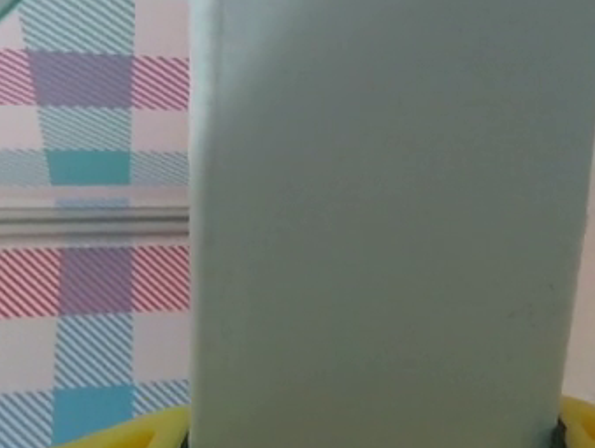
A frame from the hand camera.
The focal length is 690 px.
Seen from the camera, of the point at (118, 232) and the point at (478, 278) the further one is the point at (118, 232).
Seen from the camera, of the box wall near (395, 195) and the point at (121, 192) the further one is the point at (121, 192).
The point at (581, 101) appears at a camera distance of 6.6 centimetres.
From the viewpoint of this photo, the point at (564, 350) is 7.4 centimetres away.
The depth of the point at (546, 220) is 6.9 centimetres.
